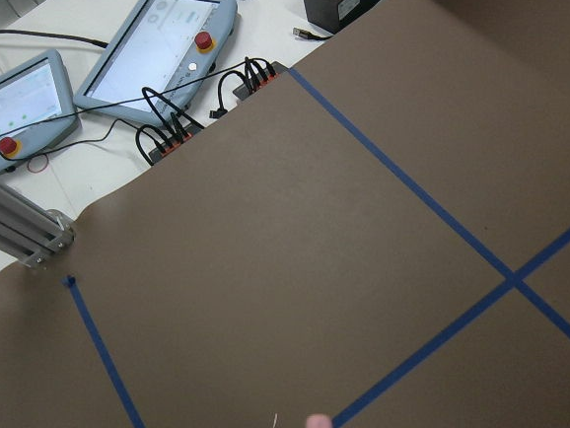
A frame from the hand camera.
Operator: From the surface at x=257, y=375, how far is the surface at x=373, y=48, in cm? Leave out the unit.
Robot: 44.8
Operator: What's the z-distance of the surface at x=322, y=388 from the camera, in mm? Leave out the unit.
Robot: 448
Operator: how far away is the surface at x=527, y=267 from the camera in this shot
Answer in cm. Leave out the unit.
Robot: 45.7
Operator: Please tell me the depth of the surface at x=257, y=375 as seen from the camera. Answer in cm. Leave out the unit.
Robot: 46.8
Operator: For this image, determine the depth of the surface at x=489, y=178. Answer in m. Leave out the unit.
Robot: 0.507
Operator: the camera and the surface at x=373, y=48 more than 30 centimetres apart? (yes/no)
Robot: yes
